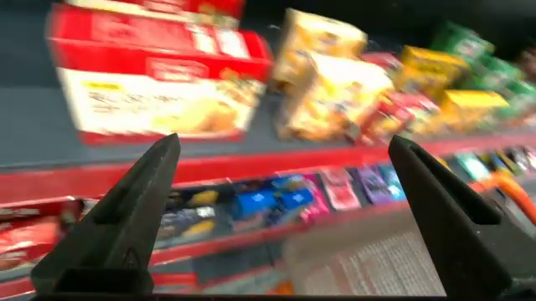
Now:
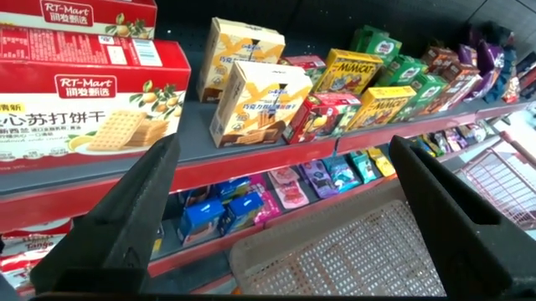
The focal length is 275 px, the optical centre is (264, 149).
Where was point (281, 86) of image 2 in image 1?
[354, 84]
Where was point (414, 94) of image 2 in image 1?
[501, 101]
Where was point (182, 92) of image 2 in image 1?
[258, 83]
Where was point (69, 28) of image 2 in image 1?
[162, 16]
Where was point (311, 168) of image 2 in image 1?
[366, 171]
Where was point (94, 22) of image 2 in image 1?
[182, 11]
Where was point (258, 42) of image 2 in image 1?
[334, 36]
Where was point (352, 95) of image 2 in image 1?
[426, 97]
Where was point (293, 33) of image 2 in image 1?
[366, 28]
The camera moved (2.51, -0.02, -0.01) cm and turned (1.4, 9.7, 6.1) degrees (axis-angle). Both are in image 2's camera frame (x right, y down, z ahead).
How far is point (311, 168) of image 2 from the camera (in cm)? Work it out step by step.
Same point in image 1: (366, 171)
Lens distortion: small
Corrected for the turn = (366, 171) rotated by (-1.4, -9.7, -6.1) degrees = (318, 169)
Disparity in x = 318 - 311 = 7 px, too small to triangulate
Depth by eye ~ 106.7 cm
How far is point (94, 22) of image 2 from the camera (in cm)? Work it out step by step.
Same point in image 1: (182, 11)
Lens distortion: small
Corrected for the turn = (182, 11) rotated by (-1.4, -9.7, -6.1) degrees = (114, 22)
Disparity in x = 114 - 94 = 20 px
Pixels from centre = 114 - 264 = -150 px
Depth = (focal length * move right - pixels from centre * move ahead) / disparity = (275 * 2.51 - (-150) * (-0.01)) / 20 = (690.25 - 1.5) / 20 = 688.75 / 20 = 34.4 cm
